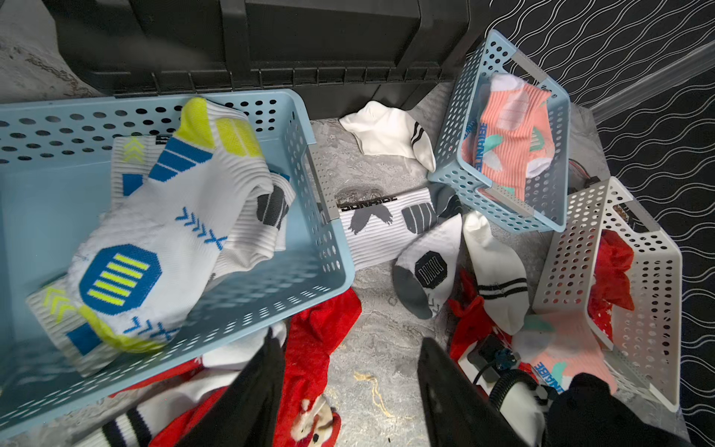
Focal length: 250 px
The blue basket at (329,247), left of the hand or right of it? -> Confirmed: left.
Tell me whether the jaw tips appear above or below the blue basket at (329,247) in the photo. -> The jaw tips appear below the blue basket at (329,247) in the photo.
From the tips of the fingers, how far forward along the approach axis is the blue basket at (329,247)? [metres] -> Around 0.159 metres to go.
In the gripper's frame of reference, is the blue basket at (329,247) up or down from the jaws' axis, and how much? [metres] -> Move 0.064 metres down.
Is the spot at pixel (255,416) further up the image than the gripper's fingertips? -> No.
